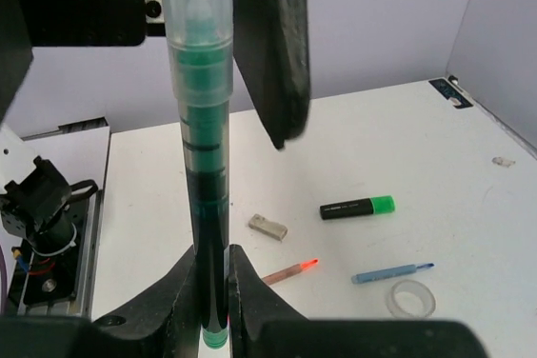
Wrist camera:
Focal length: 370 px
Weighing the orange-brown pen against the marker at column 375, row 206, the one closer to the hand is the orange-brown pen.
